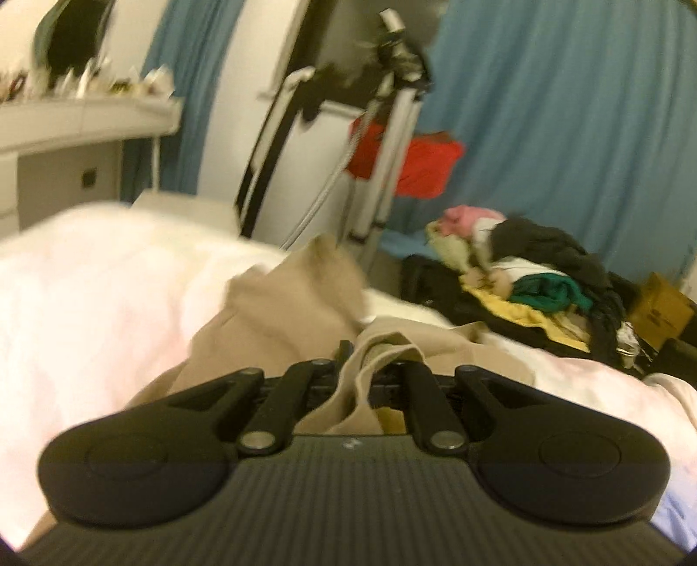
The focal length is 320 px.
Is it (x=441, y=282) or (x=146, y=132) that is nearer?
(x=441, y=282)

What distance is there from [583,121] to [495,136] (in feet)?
1.363

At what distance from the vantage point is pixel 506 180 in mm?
1151

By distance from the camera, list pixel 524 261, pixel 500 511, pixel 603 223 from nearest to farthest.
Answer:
pixel 500 511 → pixel 524 261 → pixel 603 223

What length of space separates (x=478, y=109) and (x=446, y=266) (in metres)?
0.642

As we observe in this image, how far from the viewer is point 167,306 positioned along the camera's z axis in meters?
0.236

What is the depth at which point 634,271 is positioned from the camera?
112.9 centimetres

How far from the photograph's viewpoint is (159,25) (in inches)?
40.41

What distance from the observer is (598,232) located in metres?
1.113

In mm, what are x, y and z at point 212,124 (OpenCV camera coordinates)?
(-678, -703, 1333)

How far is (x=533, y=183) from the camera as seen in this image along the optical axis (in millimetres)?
1127

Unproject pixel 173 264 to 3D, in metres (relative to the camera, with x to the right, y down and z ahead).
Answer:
(-0.178, -0.007, 0.283)

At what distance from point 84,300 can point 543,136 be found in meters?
1.410

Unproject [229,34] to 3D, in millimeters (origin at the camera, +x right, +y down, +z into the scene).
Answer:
(-585, -1107, 1130)

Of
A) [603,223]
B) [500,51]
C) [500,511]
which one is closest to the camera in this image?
[500,511]

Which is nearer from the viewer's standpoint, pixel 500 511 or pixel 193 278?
pixel 500 511

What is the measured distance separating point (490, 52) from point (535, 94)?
0.240 m

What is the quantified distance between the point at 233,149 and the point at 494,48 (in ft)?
4.007

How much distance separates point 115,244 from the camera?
276 millimetres

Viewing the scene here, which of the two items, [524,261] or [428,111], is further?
[428,111]

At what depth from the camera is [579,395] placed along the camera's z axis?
0.824 feet

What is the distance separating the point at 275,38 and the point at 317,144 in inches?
22.58

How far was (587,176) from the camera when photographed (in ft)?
3.446
